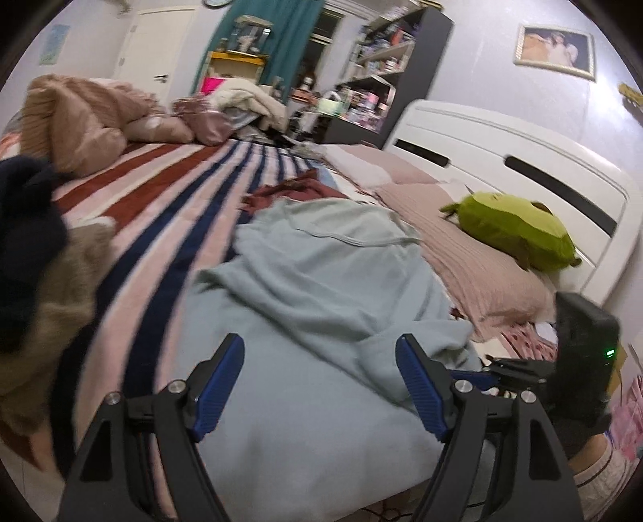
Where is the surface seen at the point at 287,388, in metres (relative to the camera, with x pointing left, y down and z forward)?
(0.028, 0.099, 0.192)

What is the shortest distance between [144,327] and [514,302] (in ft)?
1.946

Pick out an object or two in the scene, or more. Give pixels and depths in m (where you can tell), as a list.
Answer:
- white headboard (502,161): 0.720 m
- bundled beige quilt (73,116)
- striped blanket (161,192): 0.419 m
- green plush toy (514,228): 0.457 m
- dark red garment (288,190): 0.495 m

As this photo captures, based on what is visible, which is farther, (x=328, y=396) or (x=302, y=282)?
(x=302, y=282)

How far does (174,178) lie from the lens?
49.9 cm

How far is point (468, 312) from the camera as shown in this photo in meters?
0.384

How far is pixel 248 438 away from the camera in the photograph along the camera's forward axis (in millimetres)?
146

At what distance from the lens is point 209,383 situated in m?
0.074

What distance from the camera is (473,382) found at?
173 mm

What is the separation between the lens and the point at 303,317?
23.5 cm

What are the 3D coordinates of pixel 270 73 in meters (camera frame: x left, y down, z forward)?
(0.574, -2.284, 2.112)

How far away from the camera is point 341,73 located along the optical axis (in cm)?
236.4

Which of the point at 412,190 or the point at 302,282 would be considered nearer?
the point at 302,282

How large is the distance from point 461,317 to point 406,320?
0.162m

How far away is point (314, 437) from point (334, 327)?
0.109 m

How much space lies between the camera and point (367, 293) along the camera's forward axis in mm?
329

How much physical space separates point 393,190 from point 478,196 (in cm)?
32.5

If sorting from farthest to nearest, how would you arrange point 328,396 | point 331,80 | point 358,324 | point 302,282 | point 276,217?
point 331,80
point 276,217
point 302,282
point 358,324
point 328,396
